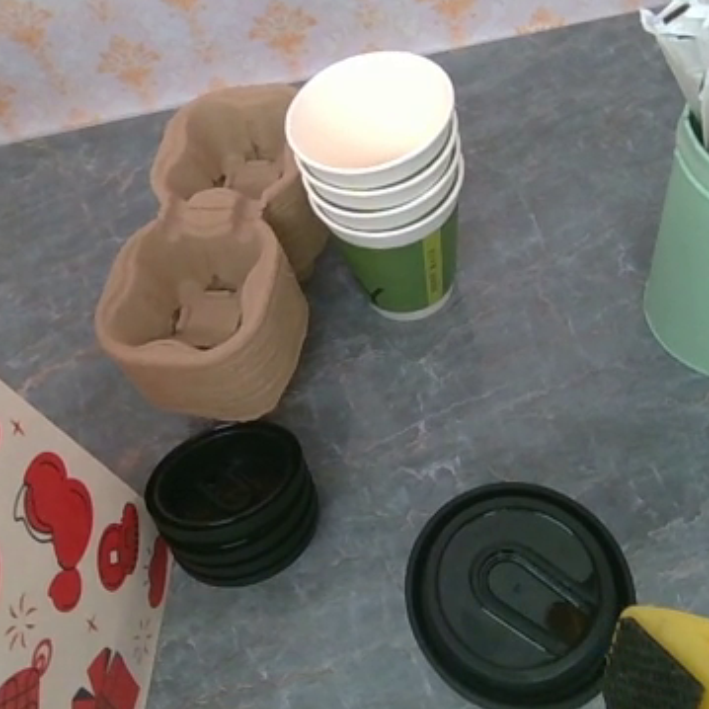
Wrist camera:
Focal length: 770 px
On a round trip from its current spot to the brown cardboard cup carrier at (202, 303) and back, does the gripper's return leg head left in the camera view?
no
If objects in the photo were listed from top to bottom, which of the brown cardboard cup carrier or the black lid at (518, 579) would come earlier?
the brown cardboard cup carrier
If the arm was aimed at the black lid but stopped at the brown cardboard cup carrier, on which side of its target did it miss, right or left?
left
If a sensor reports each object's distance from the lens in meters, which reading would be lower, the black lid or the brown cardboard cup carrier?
the black lid
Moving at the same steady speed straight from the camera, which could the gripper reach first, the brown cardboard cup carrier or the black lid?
the black lid
